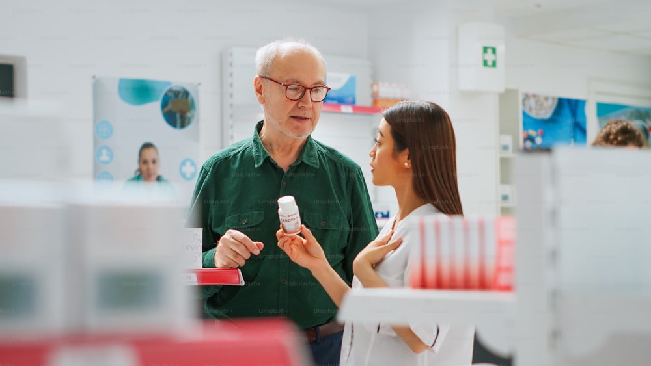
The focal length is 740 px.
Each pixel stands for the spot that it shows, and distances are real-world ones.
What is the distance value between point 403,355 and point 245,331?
1032 millimetres

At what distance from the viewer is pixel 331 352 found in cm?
259

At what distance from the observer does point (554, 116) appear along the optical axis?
24.7 feet

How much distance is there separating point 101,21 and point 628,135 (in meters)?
3.92

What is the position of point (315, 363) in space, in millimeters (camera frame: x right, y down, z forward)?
(-35, 621, 2562)

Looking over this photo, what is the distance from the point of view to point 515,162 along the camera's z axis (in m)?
1.16

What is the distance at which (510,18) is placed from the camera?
7176 mm

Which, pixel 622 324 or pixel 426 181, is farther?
pixel 426 181

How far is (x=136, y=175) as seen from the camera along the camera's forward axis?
573cm

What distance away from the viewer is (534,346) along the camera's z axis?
44.9 inches

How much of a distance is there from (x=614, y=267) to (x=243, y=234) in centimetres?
144

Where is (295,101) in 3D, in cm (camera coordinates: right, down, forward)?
(-11, -29, 262)

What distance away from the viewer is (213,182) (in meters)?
2.71

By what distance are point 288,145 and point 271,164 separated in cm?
9

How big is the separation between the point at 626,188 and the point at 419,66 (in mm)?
5531

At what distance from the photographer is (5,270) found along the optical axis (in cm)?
91

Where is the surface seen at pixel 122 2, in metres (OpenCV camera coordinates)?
(-1.59, -1.42, 5.83)

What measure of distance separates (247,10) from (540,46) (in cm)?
303

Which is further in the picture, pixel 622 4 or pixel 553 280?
pixel 622 4

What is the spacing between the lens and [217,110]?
20.5 feet

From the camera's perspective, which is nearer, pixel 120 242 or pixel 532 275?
pixel 120 242

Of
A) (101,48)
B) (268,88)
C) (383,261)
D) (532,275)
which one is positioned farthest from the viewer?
(101,48)

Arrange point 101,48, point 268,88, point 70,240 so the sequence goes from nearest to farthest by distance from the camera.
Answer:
point 70,240, point 268,88, point 101,48
